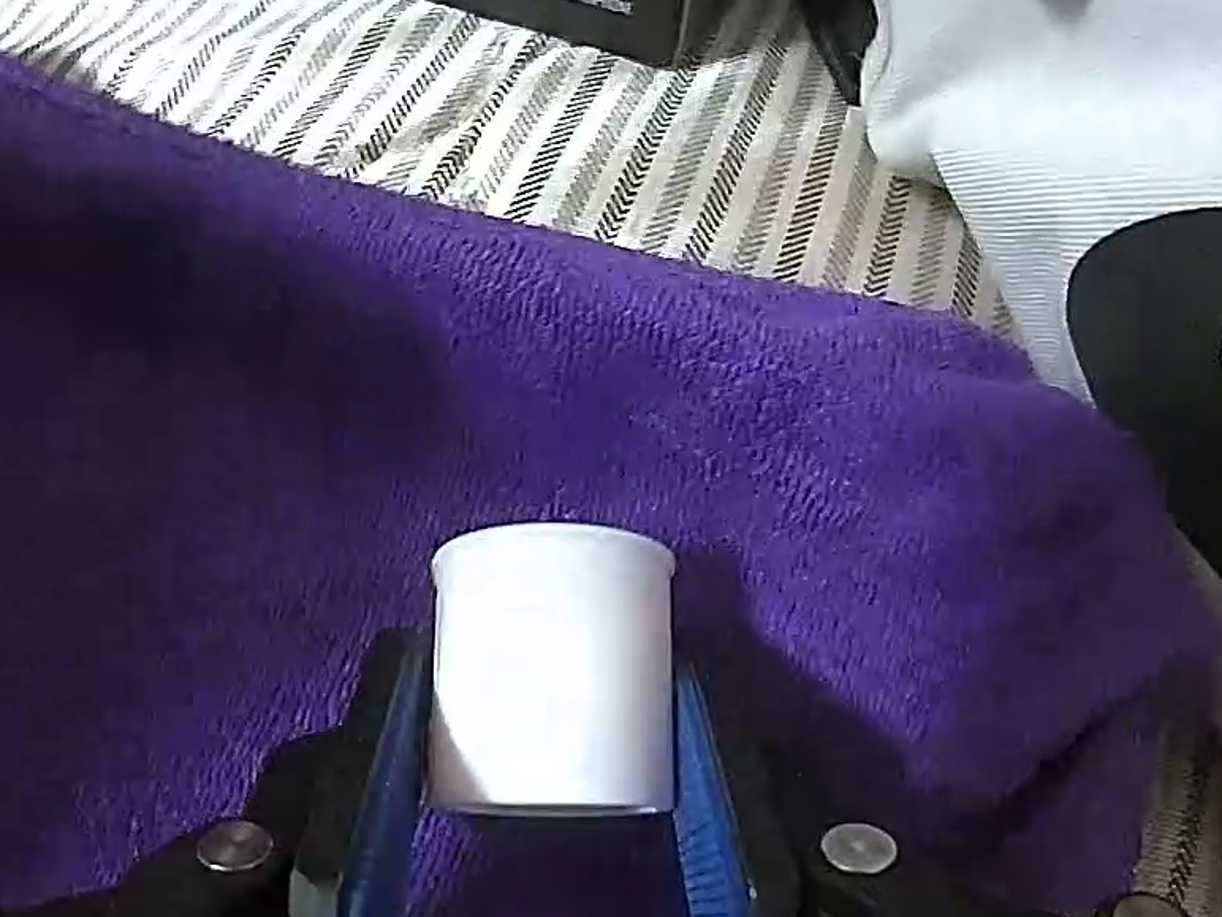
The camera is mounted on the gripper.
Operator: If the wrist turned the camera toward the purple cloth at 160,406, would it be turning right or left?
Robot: Left.
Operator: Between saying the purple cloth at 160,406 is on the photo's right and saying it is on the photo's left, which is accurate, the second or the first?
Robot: The second.
